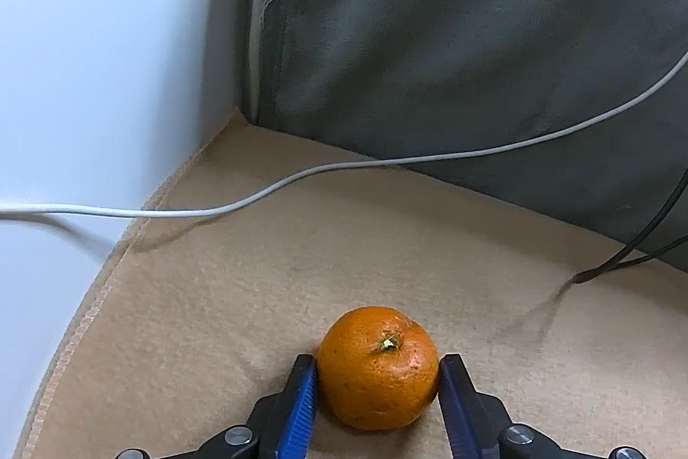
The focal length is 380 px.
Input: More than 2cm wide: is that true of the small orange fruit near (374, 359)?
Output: Yep.
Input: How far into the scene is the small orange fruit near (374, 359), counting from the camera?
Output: It's about 103mm away.
